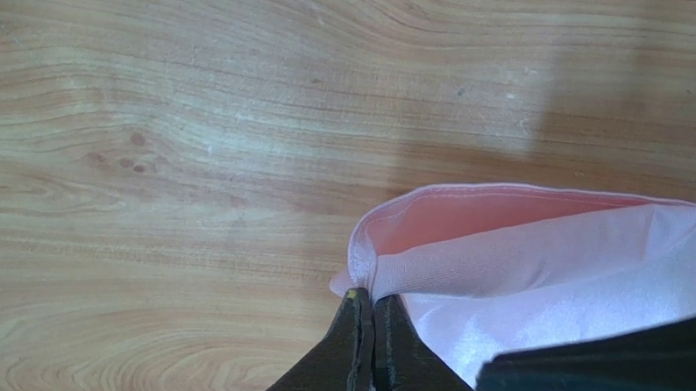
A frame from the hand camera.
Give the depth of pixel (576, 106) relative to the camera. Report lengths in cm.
~21.2 cm.
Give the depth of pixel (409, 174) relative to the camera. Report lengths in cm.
~22.3 cm.
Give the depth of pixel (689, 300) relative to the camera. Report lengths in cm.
~22.9 cm.
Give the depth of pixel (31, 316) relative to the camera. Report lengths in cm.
~25.0 cm.
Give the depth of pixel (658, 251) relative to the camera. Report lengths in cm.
~22.6 cm.
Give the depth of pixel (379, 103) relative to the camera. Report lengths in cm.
~21.5 cm.
